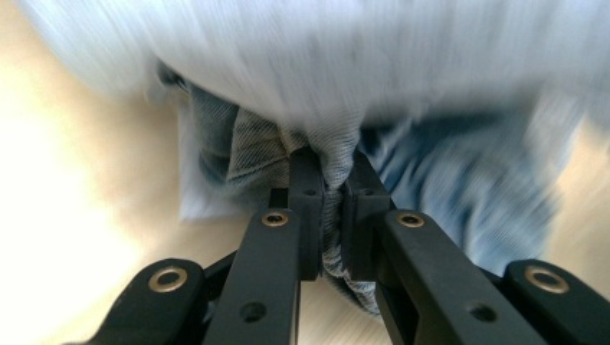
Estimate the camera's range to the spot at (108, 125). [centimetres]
15.7 cm.
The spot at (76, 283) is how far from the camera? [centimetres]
11.9 cm.
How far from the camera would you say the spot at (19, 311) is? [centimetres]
10.9 cm.
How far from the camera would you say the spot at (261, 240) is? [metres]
0.066 m.
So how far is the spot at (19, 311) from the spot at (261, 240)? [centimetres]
10.6 cm.
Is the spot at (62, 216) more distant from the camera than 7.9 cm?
Yes.
